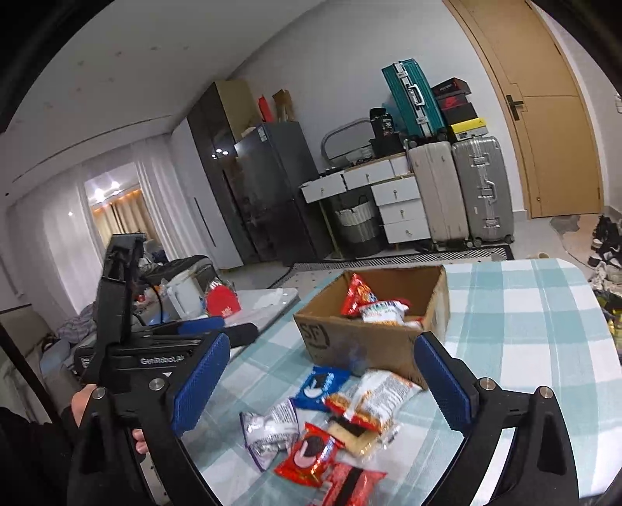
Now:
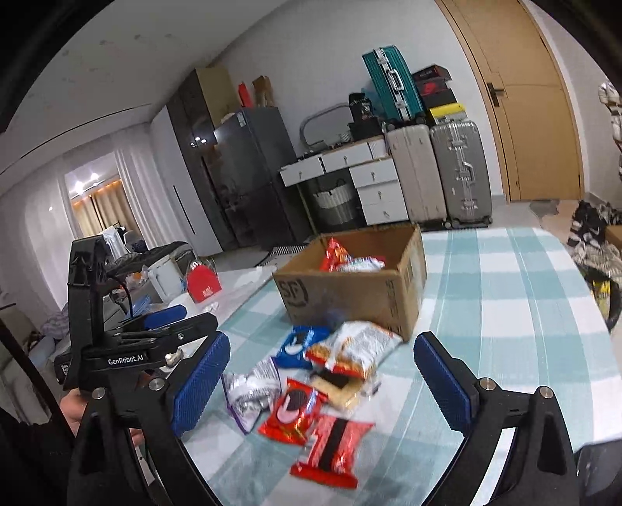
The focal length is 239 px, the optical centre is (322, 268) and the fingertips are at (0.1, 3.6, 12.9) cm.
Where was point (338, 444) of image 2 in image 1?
[351, 492]
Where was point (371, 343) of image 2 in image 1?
[390, 396]
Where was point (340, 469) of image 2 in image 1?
out of view
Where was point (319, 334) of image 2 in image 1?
[339, 377]
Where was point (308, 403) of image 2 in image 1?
[325, 450]
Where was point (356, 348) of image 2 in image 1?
[375, 401]
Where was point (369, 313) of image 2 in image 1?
[391, 363]
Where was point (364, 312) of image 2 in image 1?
[386, 361]
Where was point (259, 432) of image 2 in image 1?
[276, 472]
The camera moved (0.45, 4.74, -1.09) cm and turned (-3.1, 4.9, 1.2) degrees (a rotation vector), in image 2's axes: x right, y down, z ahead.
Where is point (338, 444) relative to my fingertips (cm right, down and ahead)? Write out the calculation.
Match in image 1: (351, 492)
Lens distortion: too large to triangulate
Depth ≈ 18.6 cm
Right of the camera ≈ 1.6 cm
Down from the camera ≈ 17.0 cm
Offset = (right, down, depth) - fingertips = (1.6, 17.0, 18.6) - (0.1, 3.6, 12.9) = (1.5, 13.4, 5.7) cm
If I closed now, would that point be between the fingertips? no
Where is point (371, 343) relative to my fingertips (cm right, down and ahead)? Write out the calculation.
Match in image 1: (390, 396)
Lens distortion: too large to triangulate
Depth ≈ 27.4 cm
Right of the camera ≈ 5.9 cm
Down from the camera ≈ 9.0 cm
Offset = (right, down, depth) - fingertips = (5.9, 9.0, 27.4) - (0.1, 3.6, 12.9) = (5.8, 5.4, 14.5) cm
If I closed now, would that point be between the fingertips? no
